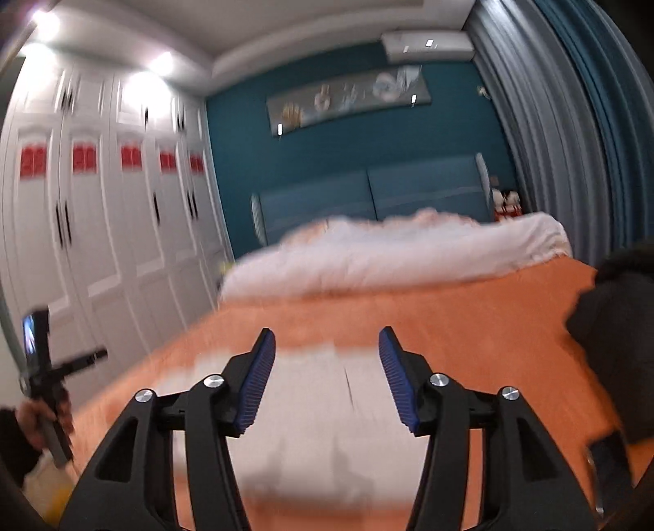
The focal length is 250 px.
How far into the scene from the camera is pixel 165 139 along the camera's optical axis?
5.042 ft

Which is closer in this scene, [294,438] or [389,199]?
[294,438]

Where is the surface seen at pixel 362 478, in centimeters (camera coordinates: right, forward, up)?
(4.4, 22.2, -26.1)

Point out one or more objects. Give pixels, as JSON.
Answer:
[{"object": "dark cloth", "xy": [613, 327]}]

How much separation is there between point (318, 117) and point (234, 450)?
2208 millimetres

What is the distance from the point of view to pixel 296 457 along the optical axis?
0.894ft

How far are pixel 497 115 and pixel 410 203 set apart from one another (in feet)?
4.040

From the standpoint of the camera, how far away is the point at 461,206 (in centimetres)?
164.7

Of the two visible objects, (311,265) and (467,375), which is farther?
(311,265)

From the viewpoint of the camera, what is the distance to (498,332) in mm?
499

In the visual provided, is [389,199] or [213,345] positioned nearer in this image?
[213,345]

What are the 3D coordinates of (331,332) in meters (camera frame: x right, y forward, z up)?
(0.015, 0.745, -0.205)

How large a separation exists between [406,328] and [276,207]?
5.273 ft

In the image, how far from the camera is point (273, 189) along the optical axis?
6.826 feet

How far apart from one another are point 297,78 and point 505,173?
78.72 inches

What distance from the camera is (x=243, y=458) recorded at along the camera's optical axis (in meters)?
0.276

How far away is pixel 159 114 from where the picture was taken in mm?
1429

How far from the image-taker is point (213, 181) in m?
2.175
